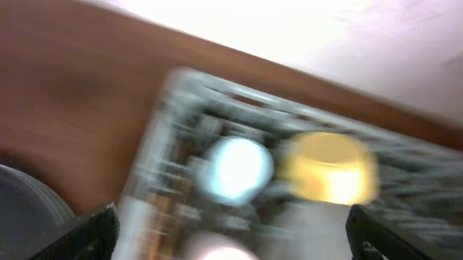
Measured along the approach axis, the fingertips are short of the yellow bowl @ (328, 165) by 0.17 meters.
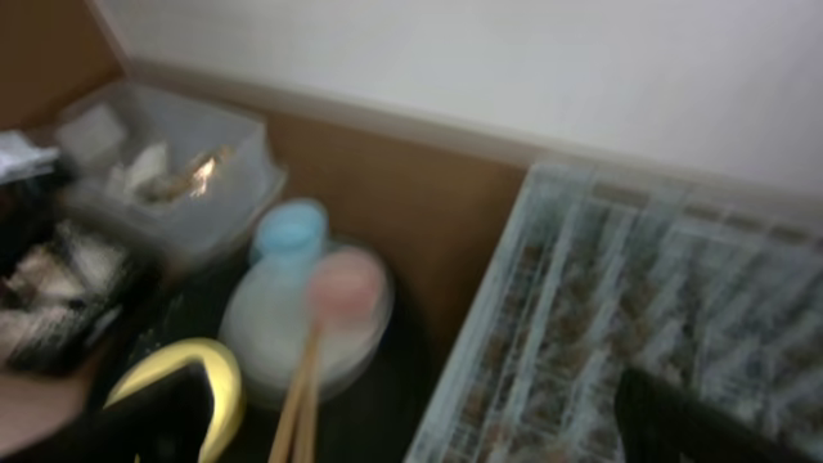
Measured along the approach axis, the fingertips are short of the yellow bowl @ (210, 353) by 0.25 meters.
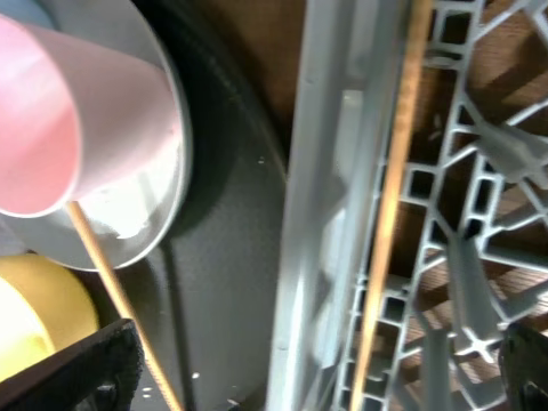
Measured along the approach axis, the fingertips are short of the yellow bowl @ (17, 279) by 0.13 meters.
